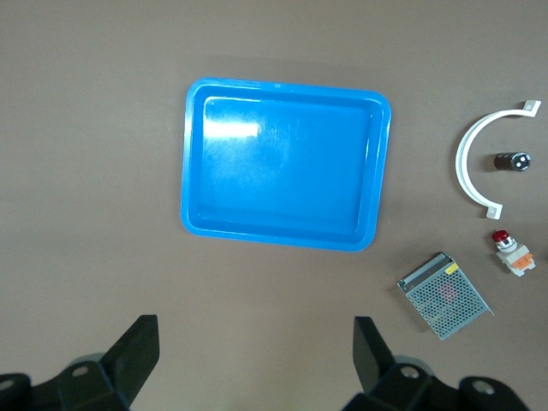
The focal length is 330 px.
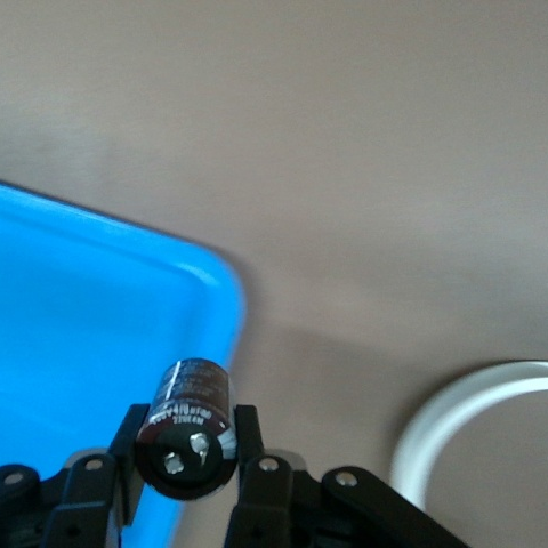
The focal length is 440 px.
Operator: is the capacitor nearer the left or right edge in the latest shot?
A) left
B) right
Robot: A
